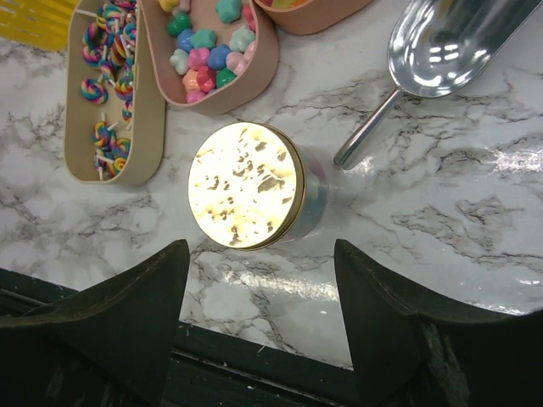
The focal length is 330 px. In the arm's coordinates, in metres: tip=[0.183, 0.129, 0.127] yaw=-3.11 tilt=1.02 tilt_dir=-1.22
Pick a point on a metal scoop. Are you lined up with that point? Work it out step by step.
Metal scoop: at (433, 42)
Where the gripper would land if lowered vertically: (335, 240)
Gap right in the picture ≈ 0.074 m
Gap up in the picture ≈ 0.125 m
Picture right, in the arm's axes = (cos(yaw), sin(yaw)) = (cos(-3.11), sin(-3.11)) = (-1.000, -0.032)
Picture up, in the arm's axes = (-sin(yaw), cos(yaw)) = (0.032, -1.000)
Move = gap right × picture right + gap up × picture up = 0.074 × (-1.000, -0.032) + 0.125 × (0.032, -1.000) = (-0.070, -0.127) m
Goal = tip + move = (0.183, 0.129) + (-0.070, -0.127) = (0.113, 0.002) m
Distance to move = √((-0.070)² + (-0.127)²) = 0.145 m
Lined up (within 0.02 m)? 0.145 ≥ 0.02, so no
